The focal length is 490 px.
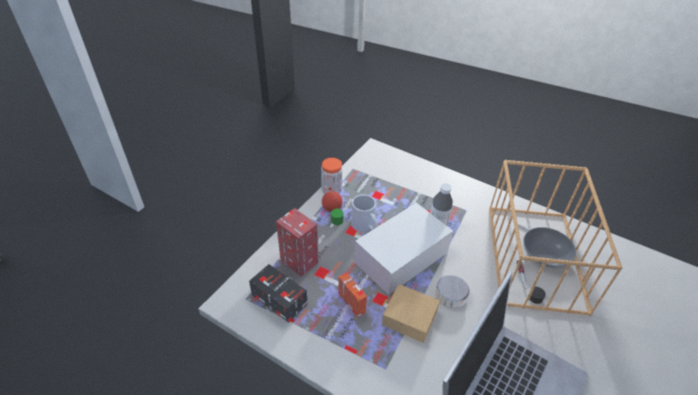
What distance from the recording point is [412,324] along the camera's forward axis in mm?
1189

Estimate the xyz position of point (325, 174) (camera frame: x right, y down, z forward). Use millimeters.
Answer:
(-72, -69, 1513)

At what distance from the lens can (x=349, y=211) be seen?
152.6 centimetres

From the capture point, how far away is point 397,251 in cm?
129.4

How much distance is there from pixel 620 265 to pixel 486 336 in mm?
358

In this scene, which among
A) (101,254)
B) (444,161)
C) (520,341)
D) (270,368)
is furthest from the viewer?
(444,161)

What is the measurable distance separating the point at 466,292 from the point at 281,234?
50.0 cm

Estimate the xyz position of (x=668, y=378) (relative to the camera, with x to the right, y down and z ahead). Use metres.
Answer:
(0.749, 0.423, 1.157)

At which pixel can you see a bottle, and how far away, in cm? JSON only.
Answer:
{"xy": [443, 204], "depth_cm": 137.7}

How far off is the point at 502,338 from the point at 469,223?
39.7 centimetres

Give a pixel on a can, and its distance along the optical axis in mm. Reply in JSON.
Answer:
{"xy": [452, 291], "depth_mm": 1276}

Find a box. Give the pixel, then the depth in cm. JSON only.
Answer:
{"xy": [352, 295], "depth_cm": 122.0}

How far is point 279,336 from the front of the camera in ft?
3.97

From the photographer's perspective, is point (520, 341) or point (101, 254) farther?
point (101, 254)

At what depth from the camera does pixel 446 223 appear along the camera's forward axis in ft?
4.71

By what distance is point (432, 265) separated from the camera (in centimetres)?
138.0

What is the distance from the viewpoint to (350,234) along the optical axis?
1.46 meters

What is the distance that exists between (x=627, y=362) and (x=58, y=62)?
7.283 feet

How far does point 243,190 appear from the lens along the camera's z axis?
2591 millimetres
